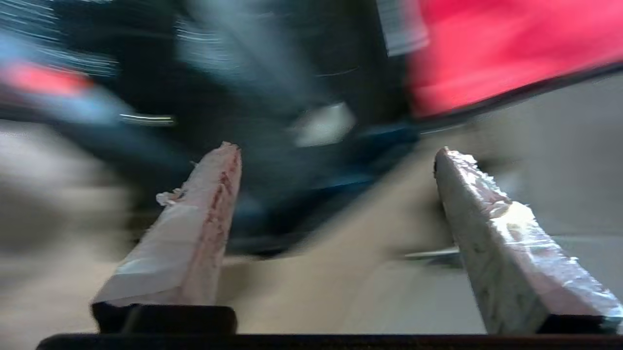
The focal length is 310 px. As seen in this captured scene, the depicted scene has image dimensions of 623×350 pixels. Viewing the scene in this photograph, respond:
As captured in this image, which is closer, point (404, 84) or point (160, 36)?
point (160, 36)

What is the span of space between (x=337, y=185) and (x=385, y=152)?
0.058 meters

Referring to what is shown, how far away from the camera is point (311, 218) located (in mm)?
262

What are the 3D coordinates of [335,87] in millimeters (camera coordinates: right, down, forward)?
(17, -66, 230)

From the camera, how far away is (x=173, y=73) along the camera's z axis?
0.170m

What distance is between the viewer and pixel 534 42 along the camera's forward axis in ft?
0.747

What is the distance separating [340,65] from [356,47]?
0.060 ft

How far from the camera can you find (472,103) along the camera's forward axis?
26.1 centimetres

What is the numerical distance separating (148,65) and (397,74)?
7.28 inches

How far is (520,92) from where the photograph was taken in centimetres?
24.7

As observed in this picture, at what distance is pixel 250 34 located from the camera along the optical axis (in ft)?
0.597

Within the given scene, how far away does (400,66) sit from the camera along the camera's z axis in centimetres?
25.6

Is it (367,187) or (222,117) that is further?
(367,187)

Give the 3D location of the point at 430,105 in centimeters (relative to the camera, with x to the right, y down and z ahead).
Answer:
(10.3, -6.4, 27.4)

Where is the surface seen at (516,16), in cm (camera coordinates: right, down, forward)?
(14.7, -11.7, 22.3)

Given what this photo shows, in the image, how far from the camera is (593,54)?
0.727 feet

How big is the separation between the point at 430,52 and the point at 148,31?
0.668 ft

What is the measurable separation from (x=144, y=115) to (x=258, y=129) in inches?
2.74

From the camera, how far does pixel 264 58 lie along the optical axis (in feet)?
0.631

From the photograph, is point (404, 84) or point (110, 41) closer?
point (110, 41)

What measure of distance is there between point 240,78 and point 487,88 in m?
0.195
